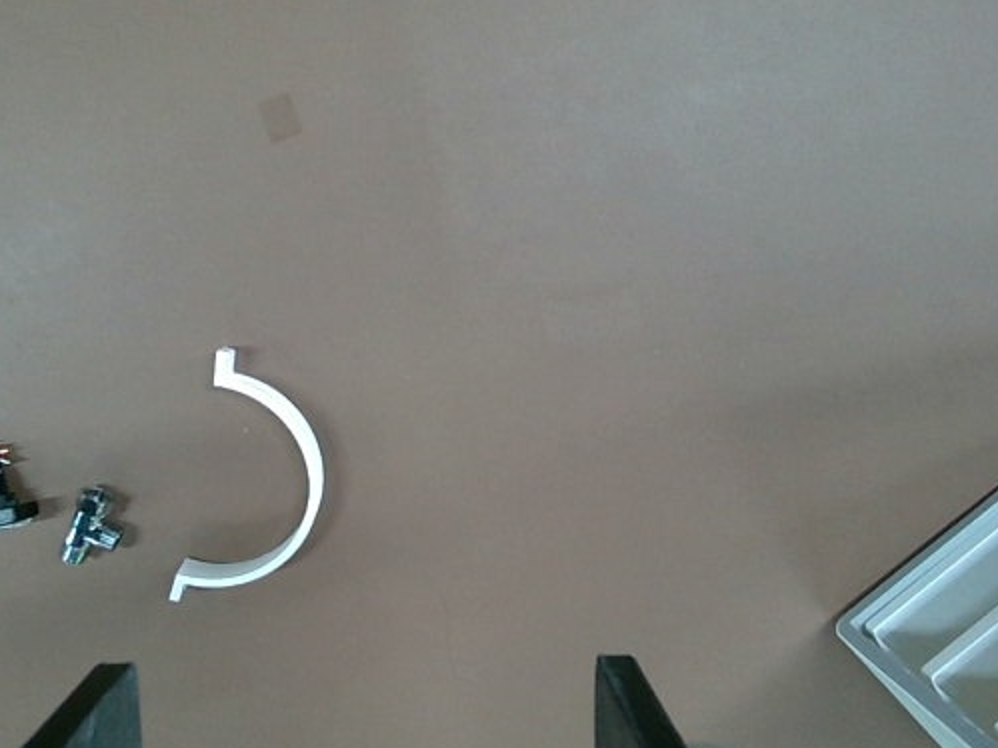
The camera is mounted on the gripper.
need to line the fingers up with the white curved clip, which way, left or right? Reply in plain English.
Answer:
Pretty sure it's left.
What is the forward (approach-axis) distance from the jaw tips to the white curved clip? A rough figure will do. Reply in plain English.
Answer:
Looks like 40 centimeters.
